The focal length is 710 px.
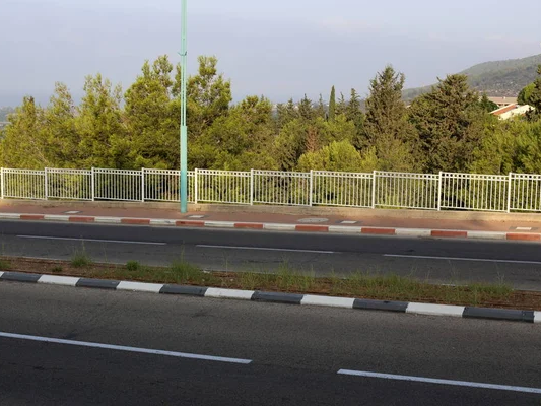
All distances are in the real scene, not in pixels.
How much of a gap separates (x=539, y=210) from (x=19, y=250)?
1318 centimetres

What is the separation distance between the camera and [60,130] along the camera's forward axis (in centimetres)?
3556

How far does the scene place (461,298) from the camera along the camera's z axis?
8734 millimetres

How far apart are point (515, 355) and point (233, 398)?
2.80 metres

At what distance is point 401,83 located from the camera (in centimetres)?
5798

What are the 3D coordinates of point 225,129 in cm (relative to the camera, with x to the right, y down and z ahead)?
(-199, -328, 3175)

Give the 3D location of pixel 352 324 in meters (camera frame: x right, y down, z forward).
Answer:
(0.91, 1.35, 7.91)

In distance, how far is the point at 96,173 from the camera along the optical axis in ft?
78.4

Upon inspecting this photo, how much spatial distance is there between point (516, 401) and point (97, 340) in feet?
13.4

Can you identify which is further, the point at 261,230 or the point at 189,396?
the point at 261,230

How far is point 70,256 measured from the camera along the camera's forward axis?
42.7ft

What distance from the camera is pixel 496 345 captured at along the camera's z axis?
7.05 metres

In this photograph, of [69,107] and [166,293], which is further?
[69,107]

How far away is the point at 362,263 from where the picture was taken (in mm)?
12628

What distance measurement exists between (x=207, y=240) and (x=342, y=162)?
24304mm

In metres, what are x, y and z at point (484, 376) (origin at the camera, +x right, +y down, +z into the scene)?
(1.84, 1.49, 6.13)

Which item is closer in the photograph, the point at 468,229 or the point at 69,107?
the point at 468,229

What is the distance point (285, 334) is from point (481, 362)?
6.66ft

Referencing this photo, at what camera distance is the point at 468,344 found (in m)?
7.09

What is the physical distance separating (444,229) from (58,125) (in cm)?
2408

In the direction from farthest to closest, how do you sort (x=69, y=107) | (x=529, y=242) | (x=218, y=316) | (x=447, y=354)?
1. (x=69, y=107)
2. (x=529, y=242)
3. (x=218, y=316)
4. (x=447, y=354)

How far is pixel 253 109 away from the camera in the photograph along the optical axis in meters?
34.3

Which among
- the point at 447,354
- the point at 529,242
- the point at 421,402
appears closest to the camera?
the point at 421,402
